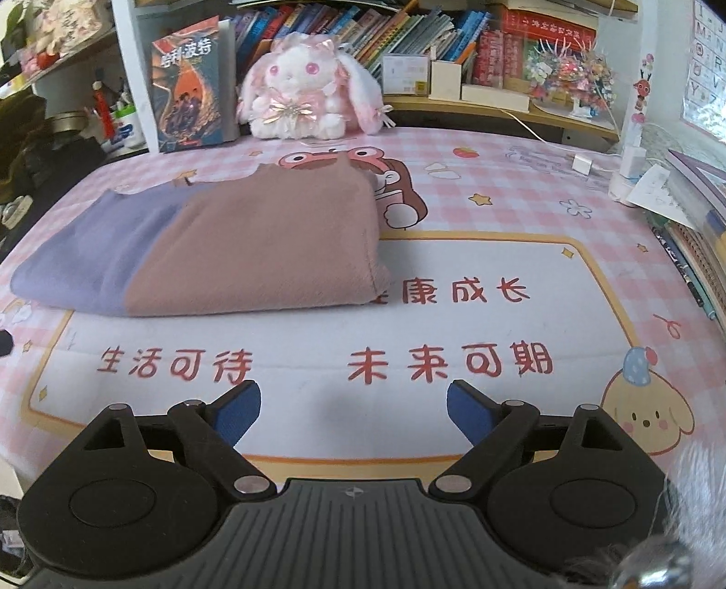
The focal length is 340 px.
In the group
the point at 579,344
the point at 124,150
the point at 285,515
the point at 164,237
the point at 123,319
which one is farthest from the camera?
the point at 124,150

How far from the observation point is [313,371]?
0.675 ft

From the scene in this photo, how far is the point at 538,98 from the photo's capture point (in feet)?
1.667

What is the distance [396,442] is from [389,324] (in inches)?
3.27

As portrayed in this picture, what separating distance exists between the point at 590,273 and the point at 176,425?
321 millimetres

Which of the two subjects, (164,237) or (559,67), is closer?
(164,237)

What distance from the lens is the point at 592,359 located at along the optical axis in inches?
7.86

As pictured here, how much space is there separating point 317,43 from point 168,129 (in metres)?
0.311

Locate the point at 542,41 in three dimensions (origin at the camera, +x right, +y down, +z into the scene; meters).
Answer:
(0.335, -0.469, 0.437)

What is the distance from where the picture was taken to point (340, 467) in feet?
0.533

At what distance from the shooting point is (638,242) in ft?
0.980

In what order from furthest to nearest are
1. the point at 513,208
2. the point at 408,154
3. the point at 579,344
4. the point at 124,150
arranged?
1. the point at 124,150
2. the point at 408,154
3. the point at 513,208
4. the point at 579,344

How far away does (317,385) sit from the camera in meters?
0.198

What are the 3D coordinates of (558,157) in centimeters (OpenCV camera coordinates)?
(31.5, -22.2, 45.5)

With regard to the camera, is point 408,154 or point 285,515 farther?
point 408,154

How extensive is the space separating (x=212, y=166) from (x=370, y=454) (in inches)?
17.79

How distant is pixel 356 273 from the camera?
0.233 metres

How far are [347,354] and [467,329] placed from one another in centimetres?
8.2

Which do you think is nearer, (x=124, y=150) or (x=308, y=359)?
(x=308, y=359)

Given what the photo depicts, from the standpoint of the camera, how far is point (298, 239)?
0.264 m

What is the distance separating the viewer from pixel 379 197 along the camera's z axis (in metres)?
0.351

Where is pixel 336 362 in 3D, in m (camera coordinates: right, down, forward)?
(-0.016, 0.042, 0.210)

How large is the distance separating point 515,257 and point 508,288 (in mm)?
44
